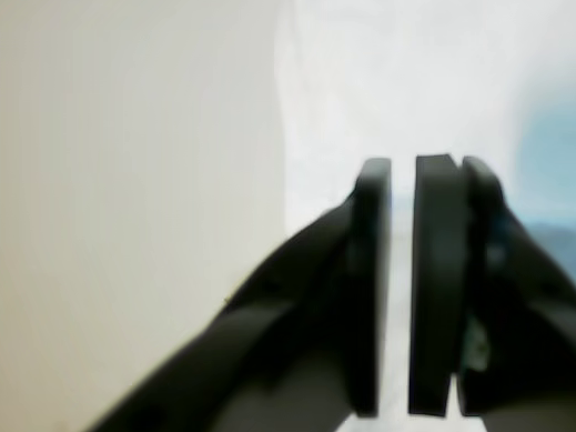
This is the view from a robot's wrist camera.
Measured from the camera, pixel (407, 128) is 18.3 centimeters away.
Of pixel (467, 64) and pixel (175, 233), the shallower in depth is pixel (467, 64).
Compared with pixel (541, 96), pixel (301, 168) is farther from the lens by 4.3 centimeters.
